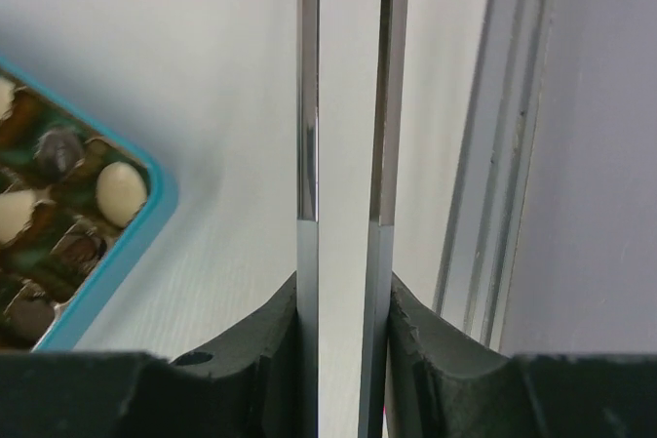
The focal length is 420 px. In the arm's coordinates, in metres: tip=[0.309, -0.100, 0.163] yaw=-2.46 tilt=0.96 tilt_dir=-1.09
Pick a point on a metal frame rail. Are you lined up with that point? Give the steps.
Metal frame rail: pixel (482, 189)
Spot straight below the gripper: (288, 263)
Error right in the picture ~ 0.165 m
Error up in the picture ~ 0.058 m
Picture right, in the arm's axes = (cos(yaw), sin(yaw)) = (cos(-2.46), sin(-2.46)) = (-0.777, -0.630)
Picture up, in the arm's axes = (-sin(yaw), cos(yaw)) = (0.630, -0.777)
Move = error right * picture right + error up * picture up = 0.165 * (-0.777, -0.630) + 0.058 * (0.630, -0.777) = (-0.092, -0.149) m
Target = tip + move = (0.309, -0.100) + (-0.092, -0.149) = (0.217, -0.249) m
Distance to move = sqrt((-0.092)**2 + (-0.149)**2) = 0.175 m
Lined up (within 0.02 m)? 0.175 >= 0.02, so no
